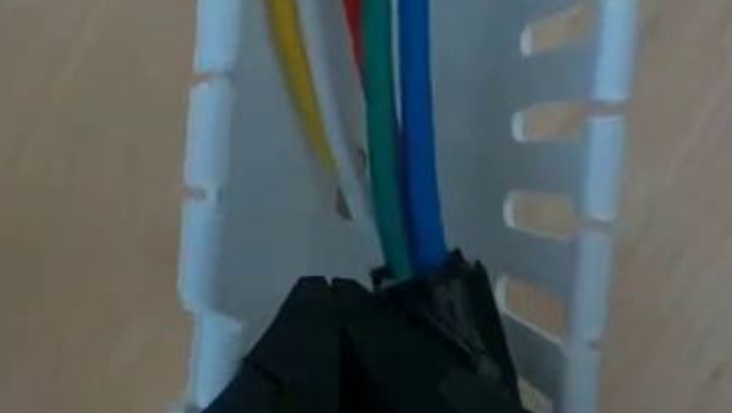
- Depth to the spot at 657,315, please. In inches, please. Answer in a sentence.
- The depth of the spot at 657,315 is 5.4 in.
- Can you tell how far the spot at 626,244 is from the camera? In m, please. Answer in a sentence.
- In this image, the depth of the spot at 626,244 is roughly 0.135 m.
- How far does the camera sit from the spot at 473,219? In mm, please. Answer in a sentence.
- The spot at 473,219 lies at roughly 131 mm from the camera.
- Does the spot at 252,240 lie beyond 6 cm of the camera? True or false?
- True
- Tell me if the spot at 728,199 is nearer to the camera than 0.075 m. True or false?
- False
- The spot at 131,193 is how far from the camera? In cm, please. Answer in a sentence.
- The depth of the spot at 131,193 is 11.9 cm.
